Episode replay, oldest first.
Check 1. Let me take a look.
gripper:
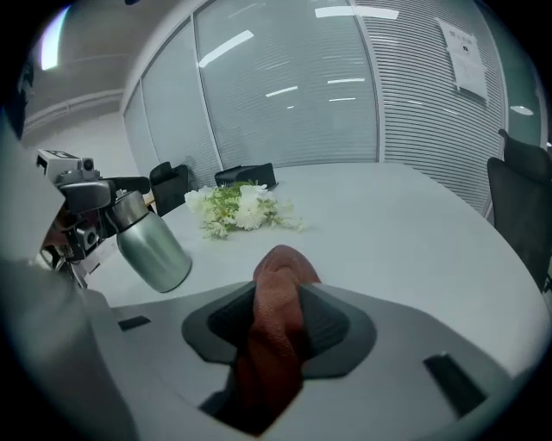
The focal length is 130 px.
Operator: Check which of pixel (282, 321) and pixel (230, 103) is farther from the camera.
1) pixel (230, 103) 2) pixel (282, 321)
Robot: 1) pixel (230, 103)
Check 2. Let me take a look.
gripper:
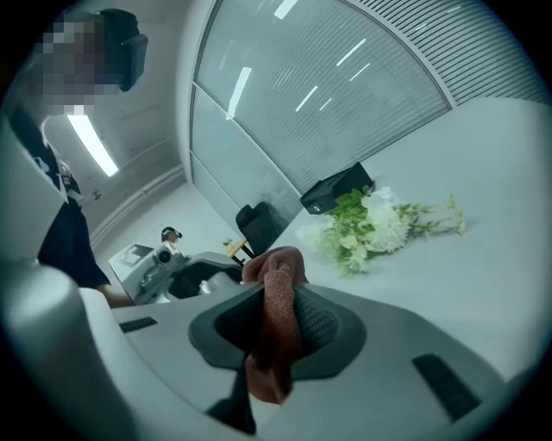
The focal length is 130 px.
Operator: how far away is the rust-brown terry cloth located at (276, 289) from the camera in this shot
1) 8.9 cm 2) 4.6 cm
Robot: 1) 8.9 cm
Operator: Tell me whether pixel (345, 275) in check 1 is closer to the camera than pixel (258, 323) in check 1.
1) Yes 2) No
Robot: 2) No
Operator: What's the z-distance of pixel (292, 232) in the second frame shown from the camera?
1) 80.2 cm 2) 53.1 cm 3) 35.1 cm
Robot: 2) 53.1 cm
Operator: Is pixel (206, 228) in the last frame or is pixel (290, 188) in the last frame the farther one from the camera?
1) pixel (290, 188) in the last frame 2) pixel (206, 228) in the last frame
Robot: 2) pixel (206, 228) in the last frame
